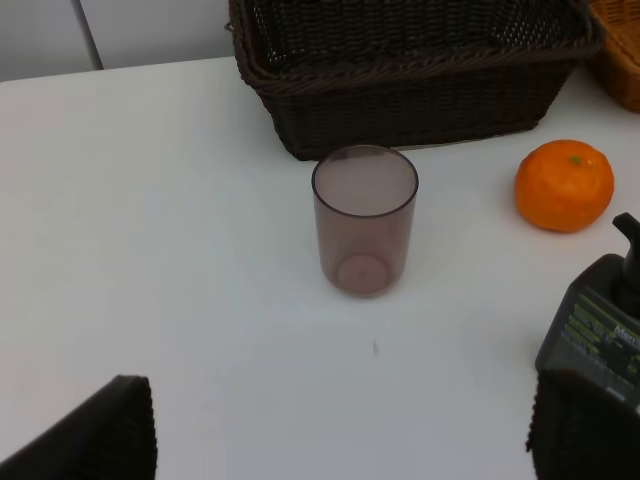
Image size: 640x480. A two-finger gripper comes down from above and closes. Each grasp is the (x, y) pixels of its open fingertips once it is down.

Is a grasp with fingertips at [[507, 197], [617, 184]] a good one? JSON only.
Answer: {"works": true}

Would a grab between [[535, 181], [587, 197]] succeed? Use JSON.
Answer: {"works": false, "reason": "too_narrow"}

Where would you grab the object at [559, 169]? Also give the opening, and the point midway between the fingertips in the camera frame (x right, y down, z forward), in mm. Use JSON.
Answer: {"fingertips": [[504, 172], [620, 207]], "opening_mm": 90, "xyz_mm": [192, -38, 488]}

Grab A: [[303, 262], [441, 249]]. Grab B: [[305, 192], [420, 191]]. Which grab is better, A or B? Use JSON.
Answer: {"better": "B", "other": "slips"}

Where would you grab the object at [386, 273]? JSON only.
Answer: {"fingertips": [[297, 207], [430, 211]]}

